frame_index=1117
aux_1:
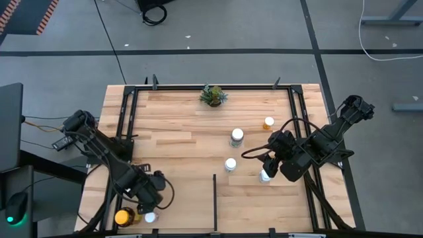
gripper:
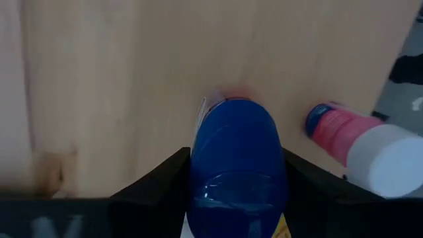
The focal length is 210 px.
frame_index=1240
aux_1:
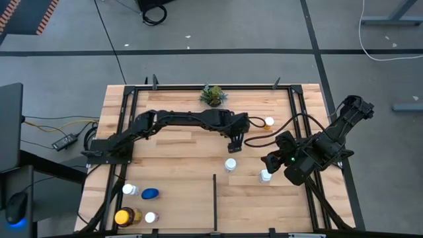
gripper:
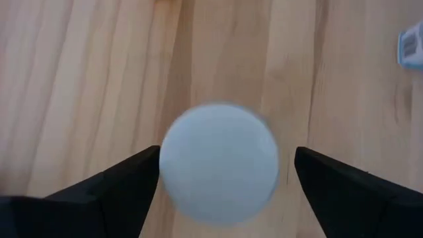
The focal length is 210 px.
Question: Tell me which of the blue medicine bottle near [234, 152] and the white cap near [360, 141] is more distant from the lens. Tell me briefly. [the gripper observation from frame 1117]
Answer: The white cap is more distant.

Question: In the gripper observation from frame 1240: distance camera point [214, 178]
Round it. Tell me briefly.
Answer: It's roughly 8 centimeters from the lens.

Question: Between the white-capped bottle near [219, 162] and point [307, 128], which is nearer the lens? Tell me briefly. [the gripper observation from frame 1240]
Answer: I'd say the white-capped bottle near [219, 162].

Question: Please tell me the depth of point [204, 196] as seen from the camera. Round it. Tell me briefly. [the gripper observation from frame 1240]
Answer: Around 8 centimeters.

